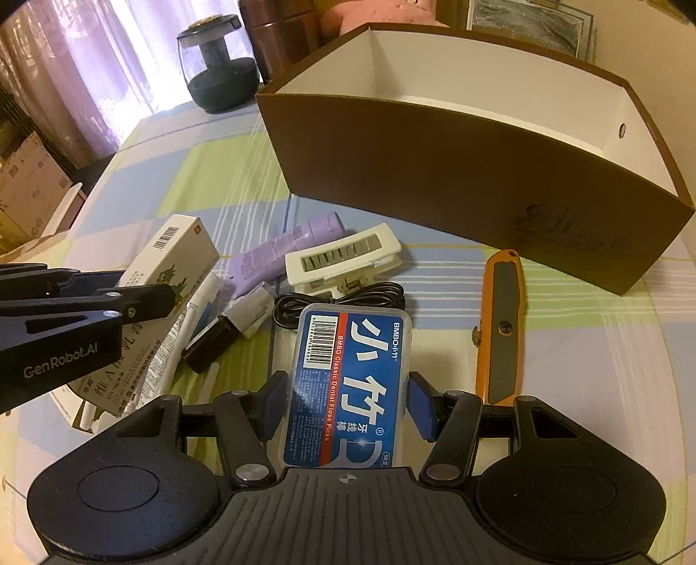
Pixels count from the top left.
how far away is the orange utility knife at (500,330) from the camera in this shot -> 20.1 centimeters
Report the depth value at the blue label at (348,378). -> 12.8 centimeters
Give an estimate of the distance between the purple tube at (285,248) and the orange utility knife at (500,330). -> 17.3 centimeters
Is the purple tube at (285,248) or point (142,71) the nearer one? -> the purple tube at (285,248)
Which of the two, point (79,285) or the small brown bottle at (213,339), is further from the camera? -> the small brown bottle at (213,339)
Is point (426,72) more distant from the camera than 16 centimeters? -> yes
